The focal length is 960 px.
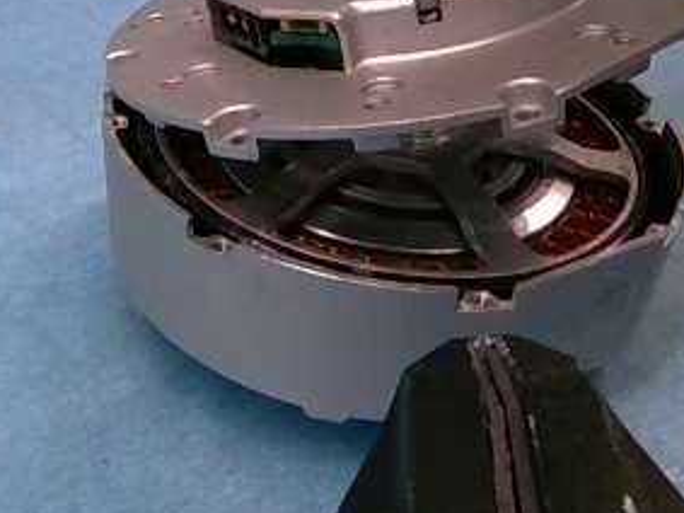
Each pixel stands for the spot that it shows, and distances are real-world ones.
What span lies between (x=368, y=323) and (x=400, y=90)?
0.029 m

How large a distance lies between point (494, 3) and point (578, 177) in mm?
29

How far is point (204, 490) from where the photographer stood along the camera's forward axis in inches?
5.23

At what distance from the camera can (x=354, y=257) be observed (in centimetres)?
12.3

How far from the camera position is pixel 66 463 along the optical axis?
134 millimetres

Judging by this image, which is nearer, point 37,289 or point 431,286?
point 431,286

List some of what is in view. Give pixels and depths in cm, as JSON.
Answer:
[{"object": "grey motor housing", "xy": [238, 308], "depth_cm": 12.3}, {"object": "lid", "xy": [346, 56], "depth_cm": 12.2}, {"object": "spoked rotor", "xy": [455, 204], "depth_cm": 12.6}]

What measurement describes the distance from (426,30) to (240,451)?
6.5 cm

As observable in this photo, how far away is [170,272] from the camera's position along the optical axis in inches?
5.02

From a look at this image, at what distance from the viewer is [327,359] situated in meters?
0.123

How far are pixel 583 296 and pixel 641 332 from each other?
1.93 inches

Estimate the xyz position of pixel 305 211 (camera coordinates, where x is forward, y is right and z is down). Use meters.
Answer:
(0.128, -0.005, -0.006)

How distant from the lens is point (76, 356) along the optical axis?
149 millimetres

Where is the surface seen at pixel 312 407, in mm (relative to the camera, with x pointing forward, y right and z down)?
(127, -4, 20)

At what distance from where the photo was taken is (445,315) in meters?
0.118

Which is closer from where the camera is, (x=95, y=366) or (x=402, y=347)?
(x=402, y=347)

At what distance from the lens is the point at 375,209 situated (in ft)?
0.419

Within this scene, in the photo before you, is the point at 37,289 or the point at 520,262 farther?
the point at 37,289
